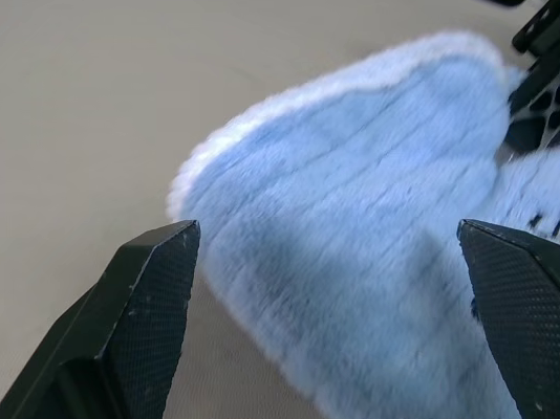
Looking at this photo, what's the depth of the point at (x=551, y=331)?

2.6in.

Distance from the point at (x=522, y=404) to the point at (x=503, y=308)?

0.7in.

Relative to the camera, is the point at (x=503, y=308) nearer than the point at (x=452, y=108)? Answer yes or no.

Yes.

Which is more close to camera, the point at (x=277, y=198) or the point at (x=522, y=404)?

The point at (x=522, y=404).

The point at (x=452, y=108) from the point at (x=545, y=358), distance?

4.1in.

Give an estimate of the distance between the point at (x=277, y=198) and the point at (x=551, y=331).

3.0in.

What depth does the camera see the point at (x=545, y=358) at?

2.7in.

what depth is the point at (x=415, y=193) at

5.5in.

